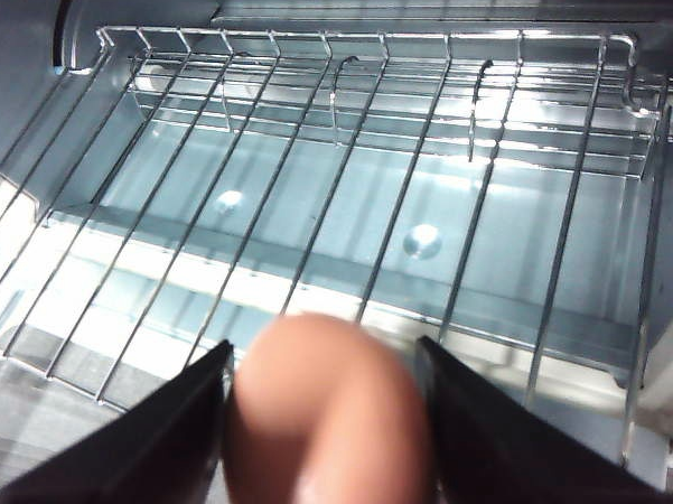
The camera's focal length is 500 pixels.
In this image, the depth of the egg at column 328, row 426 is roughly 9.3 centimeters.
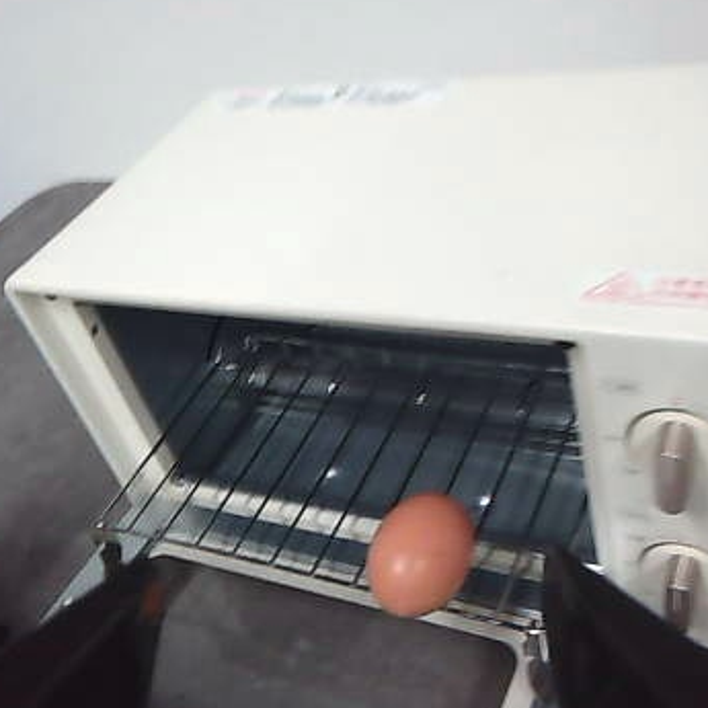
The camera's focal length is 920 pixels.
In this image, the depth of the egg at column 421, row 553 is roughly 41.4 centimeters.
